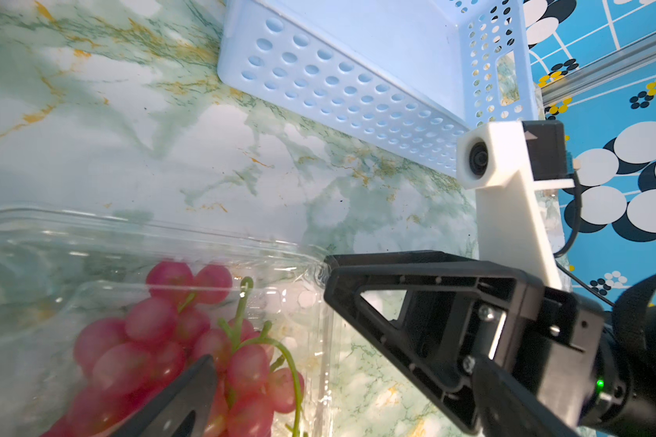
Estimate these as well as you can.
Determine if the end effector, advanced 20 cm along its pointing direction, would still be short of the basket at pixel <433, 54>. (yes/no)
yes

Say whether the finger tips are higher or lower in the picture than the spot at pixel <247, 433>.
higher

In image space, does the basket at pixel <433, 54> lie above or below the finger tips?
above

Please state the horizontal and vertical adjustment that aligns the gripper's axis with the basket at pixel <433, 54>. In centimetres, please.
12.7 cm to the right / 11.4 cm up

